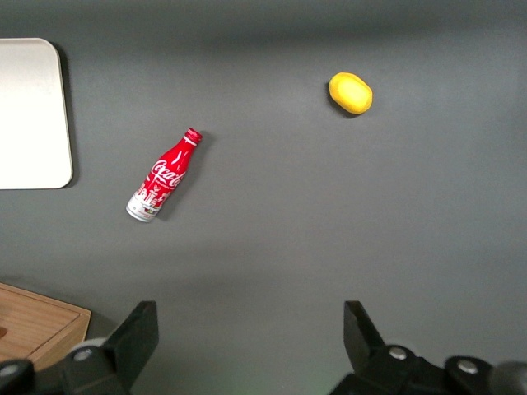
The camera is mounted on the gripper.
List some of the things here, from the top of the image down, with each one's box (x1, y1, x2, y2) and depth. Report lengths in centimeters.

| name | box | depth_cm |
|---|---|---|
| white tray | [0, 39, 72, 189] | 59.1 |
| yellow lemon | [329, 72, 373, 114] | 53.0 |
| red coca-cola bottle | [126, 128, 203, 222] | 54.2 |
| wooden box | [0, 283, 91, 370] | 55.9 |

